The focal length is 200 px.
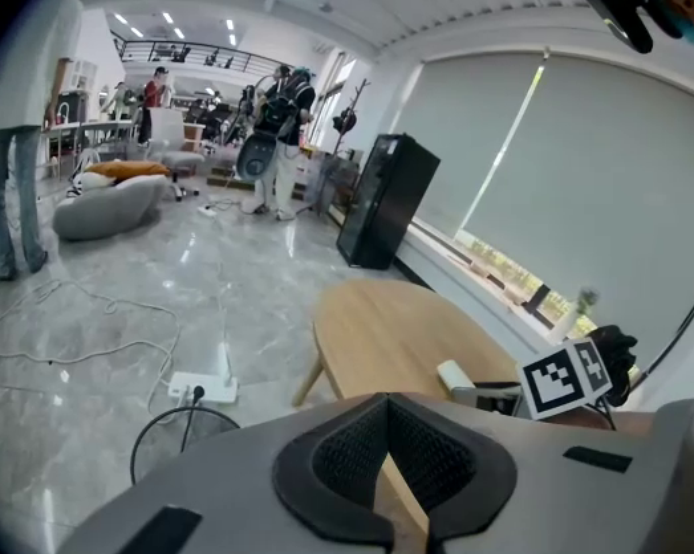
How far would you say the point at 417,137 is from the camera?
6.555 feet

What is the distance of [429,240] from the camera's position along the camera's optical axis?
1726 millimetres

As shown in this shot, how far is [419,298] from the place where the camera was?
0.54m

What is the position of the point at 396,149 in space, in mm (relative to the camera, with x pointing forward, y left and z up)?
(1207, -298, 867)

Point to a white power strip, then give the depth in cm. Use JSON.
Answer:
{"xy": [212, 391], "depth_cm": 51.9}

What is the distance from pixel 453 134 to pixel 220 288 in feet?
7.44

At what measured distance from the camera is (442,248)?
1621 mm

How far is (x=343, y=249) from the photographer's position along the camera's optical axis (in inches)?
68.39

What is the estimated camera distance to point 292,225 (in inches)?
78.24

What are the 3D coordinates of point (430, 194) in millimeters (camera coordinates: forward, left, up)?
(1829, -808, 851)

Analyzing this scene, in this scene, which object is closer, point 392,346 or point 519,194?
point 392,346

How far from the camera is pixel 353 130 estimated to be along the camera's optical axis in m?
2.84

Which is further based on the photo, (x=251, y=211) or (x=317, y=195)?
(x=317, y=195)

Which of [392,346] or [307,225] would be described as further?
[307,225]

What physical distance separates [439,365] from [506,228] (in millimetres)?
1404

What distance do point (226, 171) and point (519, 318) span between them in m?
3.74

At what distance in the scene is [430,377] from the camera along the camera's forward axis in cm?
29.5

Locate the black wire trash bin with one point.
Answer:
(179,442)

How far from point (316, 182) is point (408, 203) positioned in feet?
5.27
